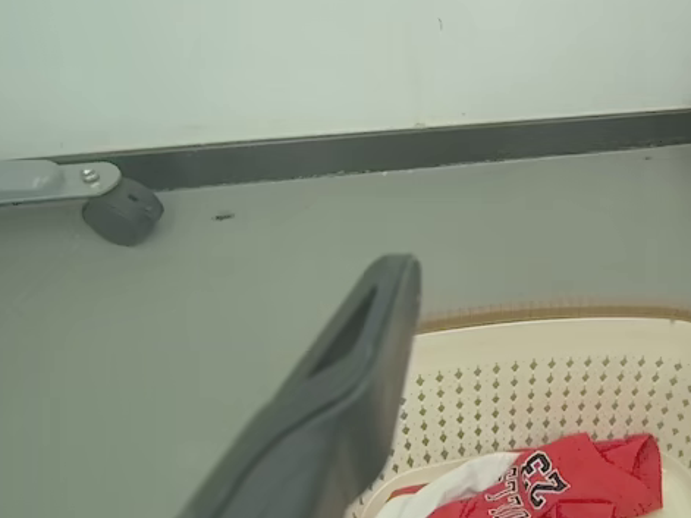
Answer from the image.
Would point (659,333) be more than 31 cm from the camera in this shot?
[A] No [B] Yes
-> B
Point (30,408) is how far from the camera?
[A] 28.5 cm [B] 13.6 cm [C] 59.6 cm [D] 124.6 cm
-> C
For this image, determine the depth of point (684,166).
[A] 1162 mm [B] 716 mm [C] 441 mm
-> B
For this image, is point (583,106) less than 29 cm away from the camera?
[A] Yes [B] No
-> B
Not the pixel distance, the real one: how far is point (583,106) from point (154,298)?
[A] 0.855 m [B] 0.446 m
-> B
